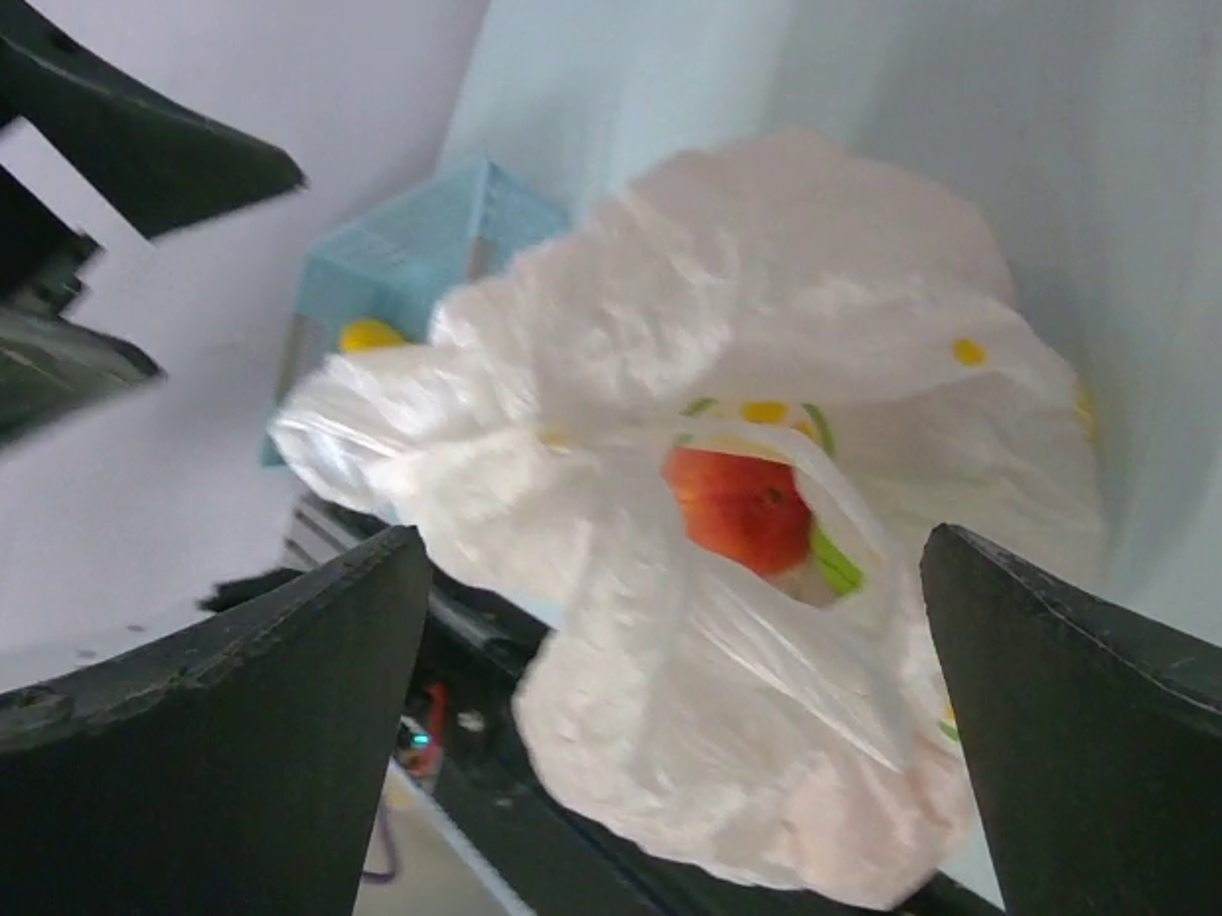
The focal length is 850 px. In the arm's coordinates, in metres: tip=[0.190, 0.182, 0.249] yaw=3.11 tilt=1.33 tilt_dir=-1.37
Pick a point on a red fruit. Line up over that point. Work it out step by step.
Red fruit: at (739, 506)
Spot straight below the gripper: (1118, 656)
Gap right in the image ≈ -0.138 m
Gap up in the image ≈ 0.076 m
Image right, in the arm's axes = (cos(yaw), sin(yaw)) = (cos(3.11), sin(3.11)) = (-1.000, 0.032)
Image up, in the arm's axes = (-sin(yaw), cos(yaw)) = (-0.032, -1.000)
Move = gap right × image right + gap up × image up = -0.138 × (-1.000, 0.032) + 0.076 × (-0.032, -1.000) = (0.136, -0.080) m
Target = tip + move = (0.190, 0.182) + (0.136, -0.080) = (0.326, 0.102) m
Length of the move = √(0.136² + (-0.080)²) = 0.158 m
Lined up already (within 0.02 m)? 0.158 ≥ 0.02, so no
